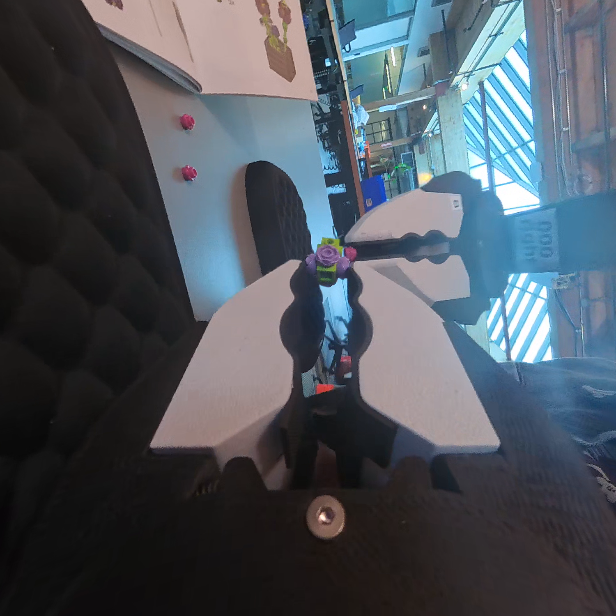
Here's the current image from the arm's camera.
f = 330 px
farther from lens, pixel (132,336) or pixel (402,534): pixel (132,336)
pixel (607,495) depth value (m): 0.17
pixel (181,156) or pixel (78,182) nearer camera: pixel (78,182)
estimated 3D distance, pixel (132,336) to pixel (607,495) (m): 0.24
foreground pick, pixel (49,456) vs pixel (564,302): pixel (49,456)
